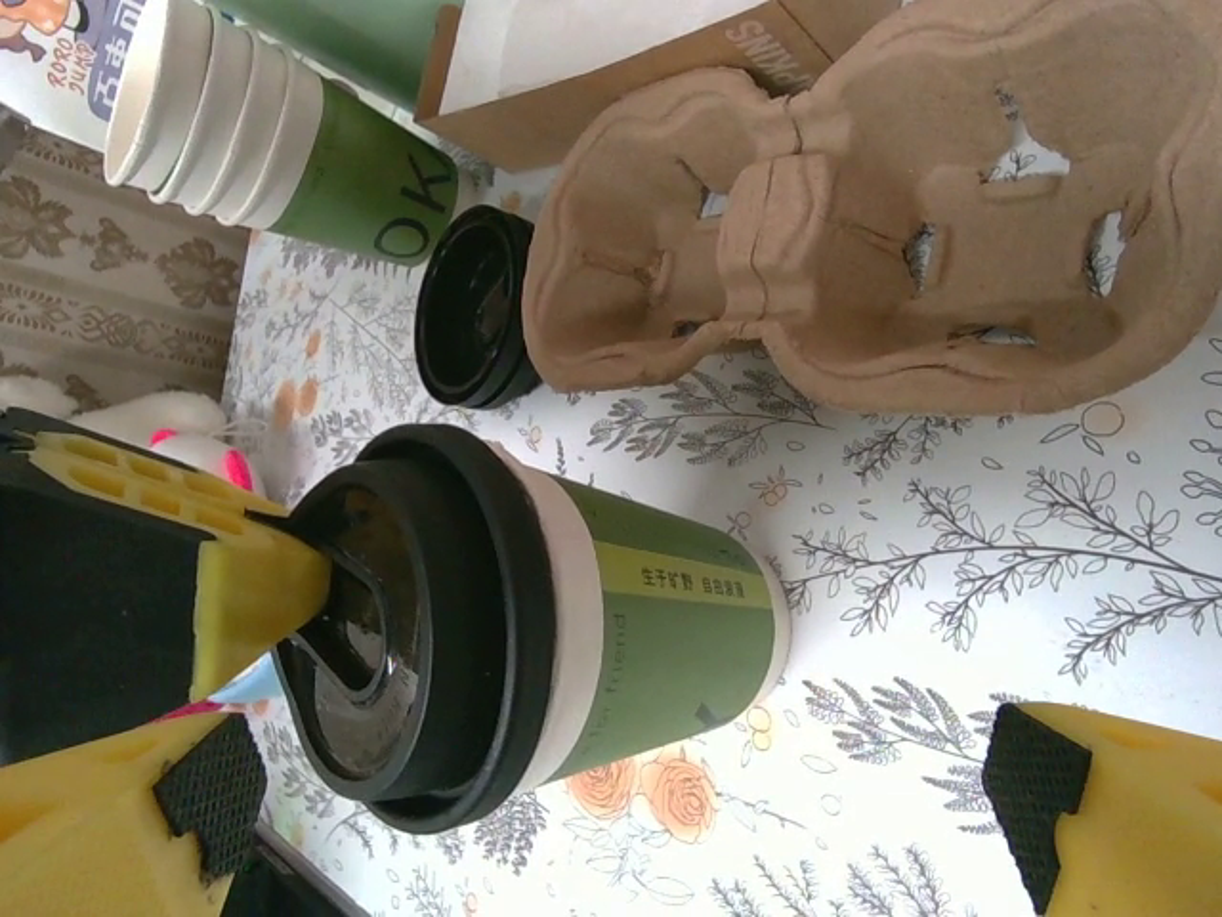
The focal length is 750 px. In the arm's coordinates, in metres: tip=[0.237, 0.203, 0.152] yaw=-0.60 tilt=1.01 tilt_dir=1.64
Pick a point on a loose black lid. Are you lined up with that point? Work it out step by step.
Loose black lid: pixel (472, 306)
Where the gripper would land if lowered vertically: (1008, 700)
Gap right in the picture ≈ -0.206 m
Gap up in the picture ≈ 0.181 m
Picture right, in the arm's axes = (cos(yaw), sin(yaw)) = (cos(-0.60), sin(-0.60)) = (0.825, -0.565)
Picture up, in the arm's axes = (-sin(yaw), cos(yaw)) = (0.565, 0.825)
Move = gap right × picture right + gap up × picture up = -0.206 × (0.825, -0.565) + 0.181 × (0.565, 0.825) = (-0.068, 0.266) m
Target = tip + move = (0.237, 0.203) + (-0.068, 0.266) = (0.169, 0.469) m
Distance to move = √((-0.068)² + 0.266²) = 0.275 m
Lined up (within 0.02 m)? 0.275 ≥ 0.02, so no
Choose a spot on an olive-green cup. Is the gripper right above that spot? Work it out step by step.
Olive-green cup: pixel (669, 631)
Where the gripper would land if lowered vertically: (1008, 700)
Gap right in the picture ≈ -0.048 m
Gap up in the picture ≈ 0.018 m
Picture right, in the arm's axes = (cos(yaw), sin(yaw)) = (cos(-0.60), sin(-0.60)) = (0.825, -0.565)
Picture up, in the arm's axes = (-sin(yaw), cos(yaw)) = (0.565, 0.825)
Move = gap right × picture right + gap up × picture up = -0.048 × (0.825, -0.565) + 0.018 × (0.565, 0.825) = (-0.029, 0.042) m
Target = tip + move = (0.237, 0.203) + (-0.029, 0.042) = (0.208, 0.245) m
Distance to move = √((-0.029)² + 0.042²) = 0.051 m
Lined up (within 0.02 m)? 0.051 ≥ 0.02, so no
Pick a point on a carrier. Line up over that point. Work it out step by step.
Carrier: pixel (898, 230)
Where the gripper would land if lowered vertically: (1008, 700)
Gap right in the picture ≈ -0.004 m
Gap up in the picture ≈ 0.132 m
Picture right, in the arm's axes = (cos(yaw), sin(yaw)) = (cos(-0.60), sin(-0.60)) = (0.825, -0.565)
Picture up, in the arm's axes = (-sin(yaw), cos(yaw)) = (0.565, 0.825)
Move = gap right × picture right + gap up × picture up = -0.004 × (0.825, -0.565) + 0.132 × (0.565, 0.825) = (0.071, 0.111) m
Target = tip + move = (0.237, 0.203) + (0.071, 0.111) = (0.308, 0.314) m
Distance to move = √(0.071² + 0.111²) = 0.132 m
Lined up before moving (within 0.02 m)? 0.132 ≥ 0.02, so no
